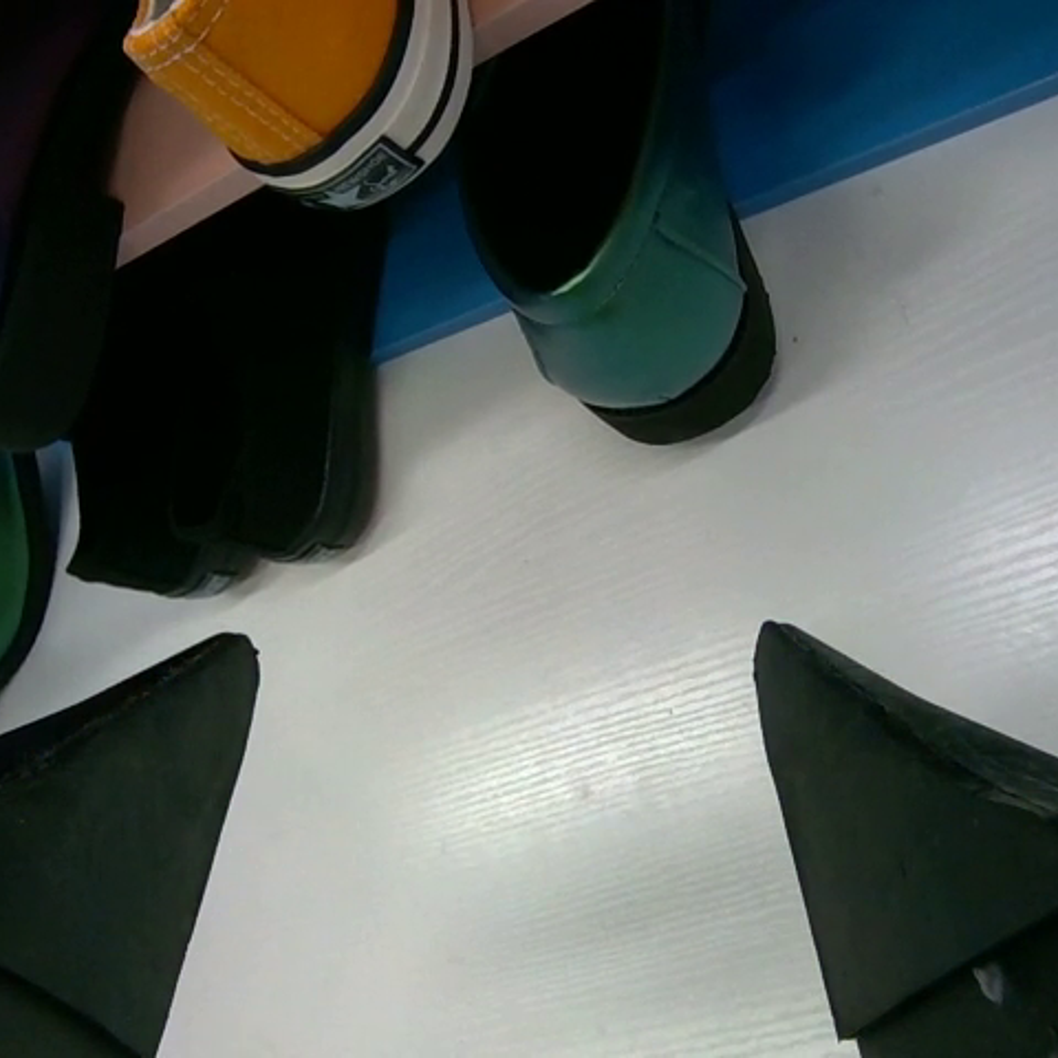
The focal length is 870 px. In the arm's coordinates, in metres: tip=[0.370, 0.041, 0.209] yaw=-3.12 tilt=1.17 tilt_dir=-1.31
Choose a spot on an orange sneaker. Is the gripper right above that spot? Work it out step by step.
Orange sneaker: at (265, 56)
Spot straight below the gripper: (778, 692)
Error right in the image ≈ -0.044 m
Error up in the image ≈ 0.125 m
Image right, in the arm's axes = (cos(yaw), sin(yaw)) = (cos(-3.12), sin(-3.12)) = (-1.000, -0.022)
Image up, in the arm's axes = (-sin(yaw), cos(yaw)) = (0.022, -1.000)
Move = error right · image right + error up · image up = -0.044 · (-1.000, -0.022) + 0.125 · (0.022, -1.000) = (0.047, -0.124) m
New position = tip + move = (0.370, 0.041) + (0.047, -0.124) = (0.417, -0.083) m
Length of the move = √(0.047² + (-0.124)²) = 0.133 m
Lined up (within 0.02 m)? 0.133 ≥ 0.02, so no
